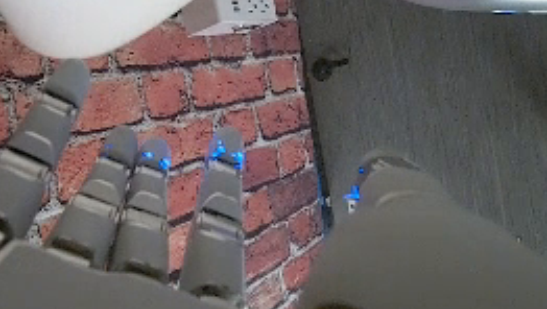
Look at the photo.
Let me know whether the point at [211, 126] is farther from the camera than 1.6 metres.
no
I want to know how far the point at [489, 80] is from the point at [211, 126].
1.318 metres
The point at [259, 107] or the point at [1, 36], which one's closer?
the point at [1, 36]
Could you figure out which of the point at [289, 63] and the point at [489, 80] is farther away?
the point at [489, 80]
